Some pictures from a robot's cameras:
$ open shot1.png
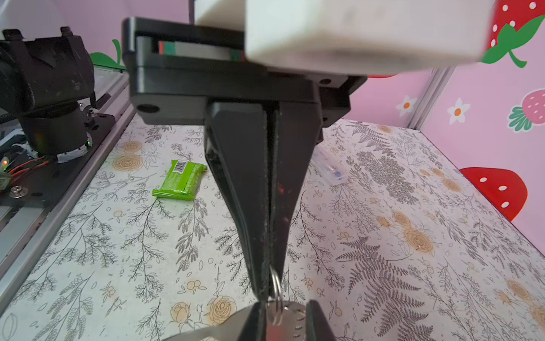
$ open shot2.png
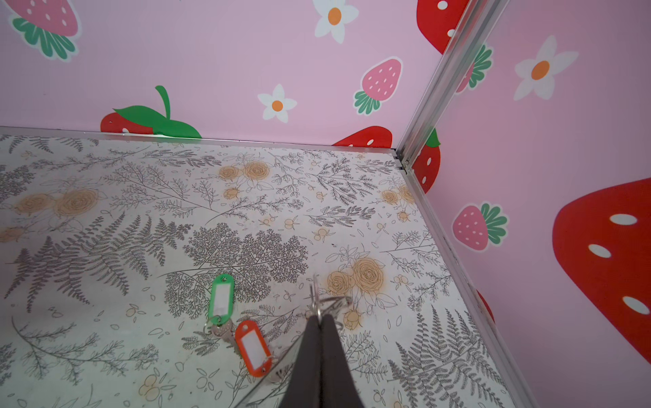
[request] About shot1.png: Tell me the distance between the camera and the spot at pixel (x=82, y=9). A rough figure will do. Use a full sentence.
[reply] The spot at pixel (x=82, y=9) is at a depth of 55 cm.
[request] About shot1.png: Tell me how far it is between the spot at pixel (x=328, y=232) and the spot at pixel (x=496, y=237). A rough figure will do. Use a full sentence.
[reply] The estimated distance from the spot at pixel (x=496, y=237) to the spot at pixel (x=328, y=232) is 32 cm.
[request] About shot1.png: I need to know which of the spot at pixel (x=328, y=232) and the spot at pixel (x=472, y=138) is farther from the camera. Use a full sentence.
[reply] Of the spot at pixel (x=328, y=232) and the spot at pixel (x=472, y=138), the one farther from the camera is the spot at pixel (x=472, y=138).
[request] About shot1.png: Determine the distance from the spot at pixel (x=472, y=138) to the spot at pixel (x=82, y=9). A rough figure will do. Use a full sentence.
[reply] From the spot at pixel (x=472, y=138) to the spot at pixel (x=82, y=9) it is 91 cm.
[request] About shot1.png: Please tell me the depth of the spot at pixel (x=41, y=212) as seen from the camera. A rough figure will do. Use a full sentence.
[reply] The picture puts the spot at pixel (x=41, y=212) at a depth of 30 cm.
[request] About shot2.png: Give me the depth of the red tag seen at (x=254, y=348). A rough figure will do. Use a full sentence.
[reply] The estimated depth of the red tag seen at (x=254, y=348) from the camera is 22 cm.
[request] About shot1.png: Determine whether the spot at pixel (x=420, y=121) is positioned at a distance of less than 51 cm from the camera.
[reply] Nope
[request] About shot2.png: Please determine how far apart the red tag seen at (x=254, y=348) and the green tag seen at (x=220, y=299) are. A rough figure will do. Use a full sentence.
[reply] distance from the red tag seen at (x=254, y=348) to the green tag seen at (x=220, y=299) is roughly 6 cm
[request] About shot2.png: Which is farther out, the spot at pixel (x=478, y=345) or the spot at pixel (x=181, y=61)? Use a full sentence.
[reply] Comparing the spot at pixel (x=478, y=345) with the spot at pixel (x=181, y=61), the object at greater depth is the spot at pixel (x=181, y=61).
